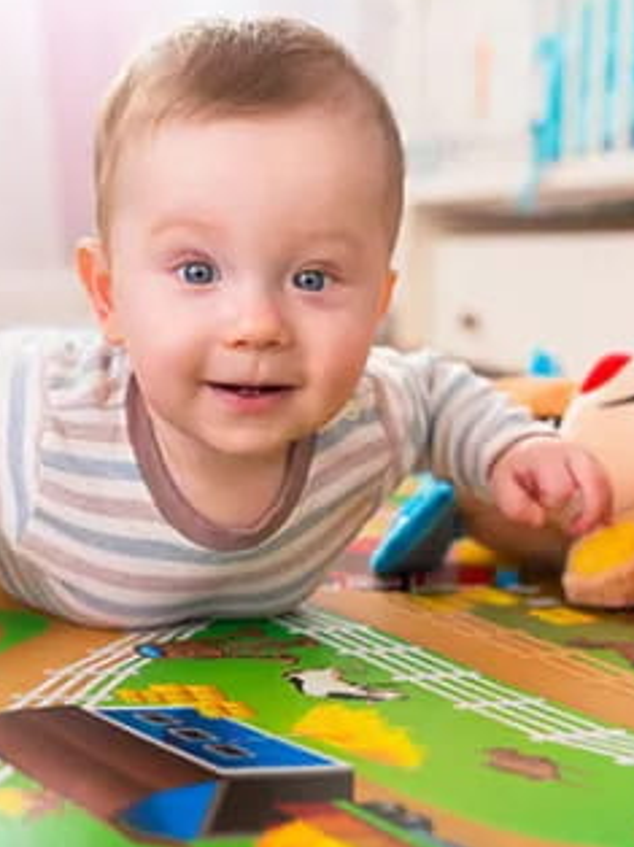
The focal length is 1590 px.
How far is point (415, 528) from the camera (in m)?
1.086
